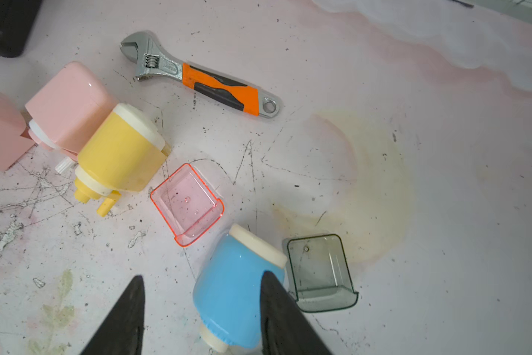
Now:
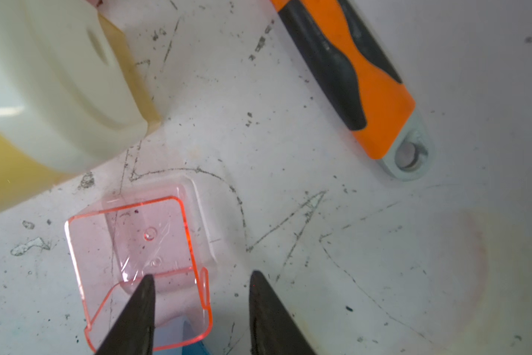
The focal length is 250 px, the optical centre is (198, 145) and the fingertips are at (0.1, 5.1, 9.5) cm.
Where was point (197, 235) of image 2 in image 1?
[208, 189]
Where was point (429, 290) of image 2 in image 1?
[325, 156]
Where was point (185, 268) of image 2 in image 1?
[211, 208]
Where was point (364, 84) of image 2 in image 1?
[234, 93]
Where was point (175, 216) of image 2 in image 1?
[194, 185]
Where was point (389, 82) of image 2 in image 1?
[242, 87]
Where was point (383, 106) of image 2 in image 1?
[246, 96]
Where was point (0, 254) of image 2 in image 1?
[123, 251]
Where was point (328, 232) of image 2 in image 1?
[263, 156]
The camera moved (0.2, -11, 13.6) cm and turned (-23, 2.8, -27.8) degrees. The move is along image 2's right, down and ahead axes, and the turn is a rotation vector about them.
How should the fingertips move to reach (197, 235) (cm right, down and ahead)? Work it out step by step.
Same point in image 1: (208, 189)
Lens distortion: small
With the camera's turn undone = (208, 189) rotated by (23, -2.8, 27.8) degrees = (199, 88)
Shift in y = 88 - 235 = -147 px
Pixels from centre = 88 - 145 = -57 px
Depth = (focal length * move down - pixels from centre * move ahead) / shift = (250 * (-11) - (-57) * 13.6) / (-147) = (-2750 - (-775.2)) / (-147) = -1974.8 / (-147) = 13.4 cm
Right of the camera ~ -0.1 cm
Down from the camera ~ 4.5 cm
From the fingertips = (right, down, depth) - fingertips = (-0.1, 4.5, 13.4) - (0.1, 5.1, 9.5) = (-0.2, -0.6, 3.9) cm
Between the fingers? no
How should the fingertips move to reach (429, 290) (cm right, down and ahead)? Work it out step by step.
Same point in image 1: (325, 156)
Lens distortion: small
With the camera's turn undone = (325, 156) rotated by (23, -2.8, 27.8) degrees = (316, 114)
Shift in y = 114 - 290 = -176 px
Pixels from centre = 114 - 145 = -31 px
Depth = (focal length * move down - pixels from centre * move ahead) / shift = (250 * (-11) - (-31) * 13.6) / (-176) = (-2750 - (-421.6)) / (-176) = -2328.4 / (-176) = 13.2 cm
Right of the camera ~ 12.2 cm
Down from the camera ~ 7.2 cm
From the fingertips = (right, down, depth) - fingertips = (12.2, 7.2, 13.2) - (0.1, 5.1, 9.5) = (12.1, 2.1, 3.7) cm
Between the fingers? no
